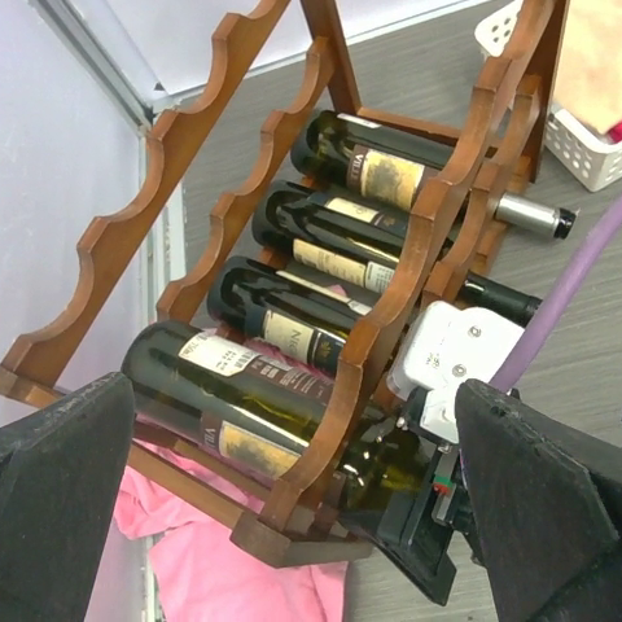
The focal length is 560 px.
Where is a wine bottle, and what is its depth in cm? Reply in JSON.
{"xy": [219, 394], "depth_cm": 35.7}
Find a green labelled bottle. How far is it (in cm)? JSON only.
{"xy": [272, 307], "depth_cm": 52.5}
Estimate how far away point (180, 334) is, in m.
0.388
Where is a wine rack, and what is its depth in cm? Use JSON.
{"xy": [292, 537], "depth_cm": 28.7}
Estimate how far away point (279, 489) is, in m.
0.292
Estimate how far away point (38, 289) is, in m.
0.536
